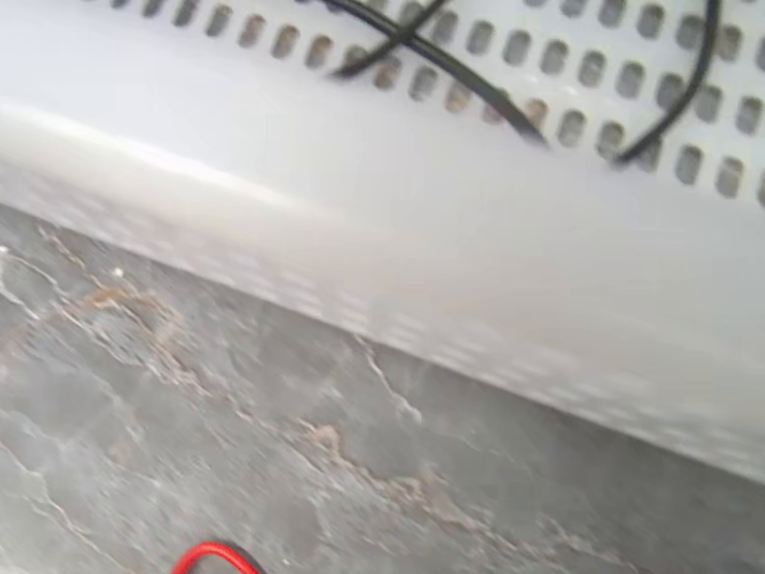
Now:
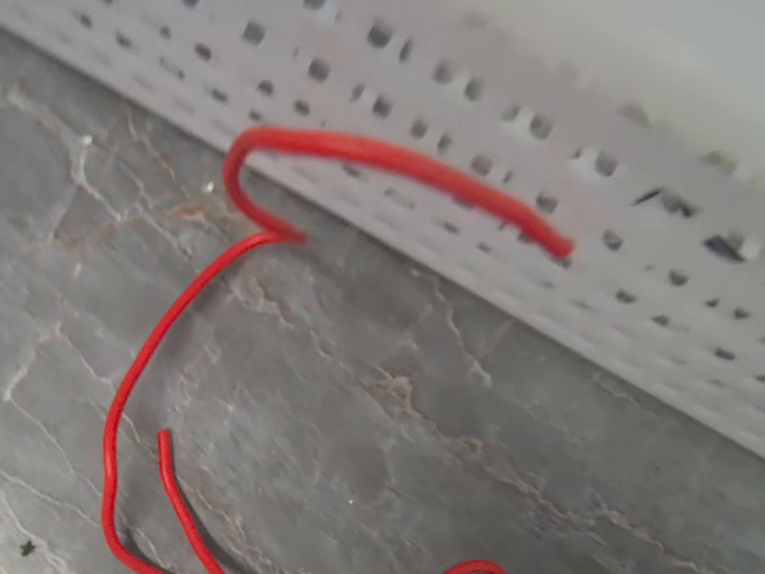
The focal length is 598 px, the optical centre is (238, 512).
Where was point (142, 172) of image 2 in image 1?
[54, 270]
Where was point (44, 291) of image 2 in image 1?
out of view
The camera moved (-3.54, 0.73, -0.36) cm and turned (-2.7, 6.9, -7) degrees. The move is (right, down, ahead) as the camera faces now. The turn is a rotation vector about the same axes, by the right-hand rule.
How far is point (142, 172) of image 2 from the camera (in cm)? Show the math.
Same point in image 1: (54, 270)
Lens distortion: small, but non-square pixels can throw off triangulation
Estimated depth ≈ 15.5 cm
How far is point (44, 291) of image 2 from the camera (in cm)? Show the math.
Same point in image 1: out of view, so can't triangulate
Estimated depth ≈ 15.2 cm
